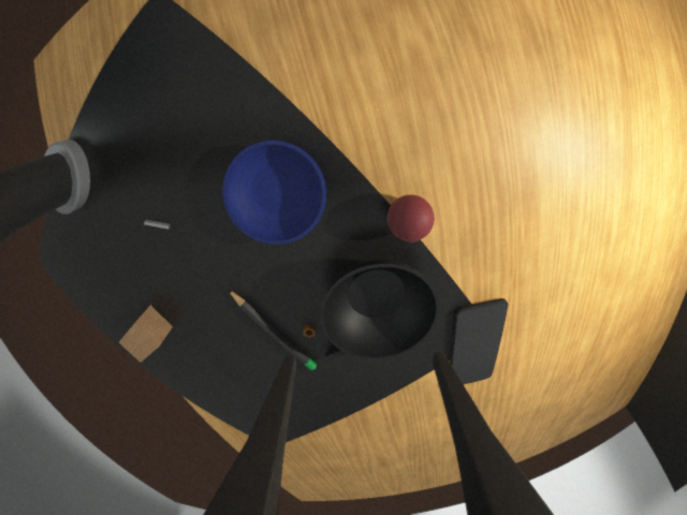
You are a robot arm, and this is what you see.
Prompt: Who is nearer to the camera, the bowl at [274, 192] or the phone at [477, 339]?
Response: That would be the bowl.

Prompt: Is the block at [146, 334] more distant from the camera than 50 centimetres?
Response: No

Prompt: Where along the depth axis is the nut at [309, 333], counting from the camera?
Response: Somewhere near 31.1 centimetres.

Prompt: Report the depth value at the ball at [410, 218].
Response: It's 21.4 centimetres away.

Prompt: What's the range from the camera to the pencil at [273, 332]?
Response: The camera is 30.3 centimetres from the pencil at [273, 332].

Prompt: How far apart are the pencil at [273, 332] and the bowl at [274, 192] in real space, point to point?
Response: Straight line: 15.4 centimetres.

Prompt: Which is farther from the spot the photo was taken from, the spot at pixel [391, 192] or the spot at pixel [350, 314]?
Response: That's the spot at pixel [350, 314].

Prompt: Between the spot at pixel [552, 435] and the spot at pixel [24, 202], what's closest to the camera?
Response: The spot at pixel [24, 202] is closest.

